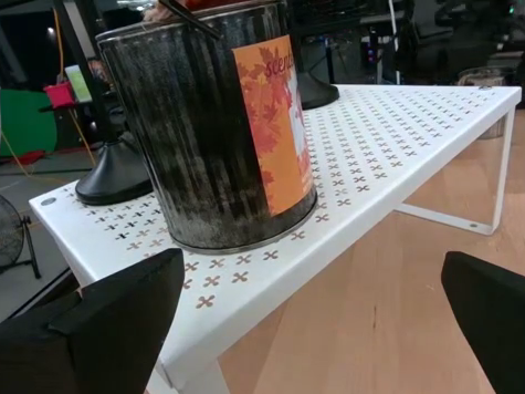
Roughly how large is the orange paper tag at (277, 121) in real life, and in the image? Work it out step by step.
Physical size ≈ 6.4 cm
Endpoints: (260, 42), (295, 203)
Size in the image = √((295 − 260)² + (203 − 42)²) = 165 px
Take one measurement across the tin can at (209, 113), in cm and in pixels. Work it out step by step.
Physical size ≈ 8.4 cm
Endpoints: (191, 26), (238, 249)
Size in the image = √((238 − 191)² + (249 − 26)²) = 228 px
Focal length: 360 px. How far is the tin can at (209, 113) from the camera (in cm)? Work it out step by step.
Depth = focal length × physical size / size in the image = 360 × 8.4 / 228 = 13.3 cm
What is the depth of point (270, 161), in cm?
13.7
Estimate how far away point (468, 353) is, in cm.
24.8
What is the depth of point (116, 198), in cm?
22.3
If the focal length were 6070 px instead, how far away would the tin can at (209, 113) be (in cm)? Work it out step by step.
Depth = focal length × physical size / size in the image = 6070 × 8.4 / 228 = 223.6 cm
